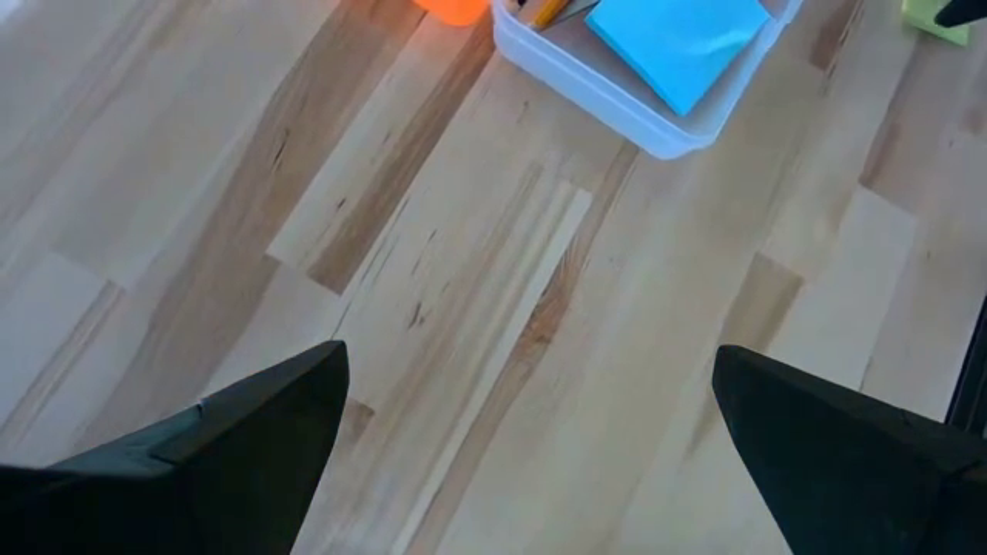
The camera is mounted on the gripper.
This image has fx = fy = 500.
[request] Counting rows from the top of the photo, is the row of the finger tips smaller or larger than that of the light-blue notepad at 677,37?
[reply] The row number is larger for the finger tips.
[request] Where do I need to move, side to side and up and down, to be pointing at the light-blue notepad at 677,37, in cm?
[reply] You'd go 8.8 cm to the right and 8.9 cm up.
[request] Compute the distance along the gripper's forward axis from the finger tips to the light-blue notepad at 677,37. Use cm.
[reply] Roughly 20.5 cm ahead of the tips.
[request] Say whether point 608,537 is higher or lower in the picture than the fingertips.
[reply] Point 608,537 is lower in the picture.
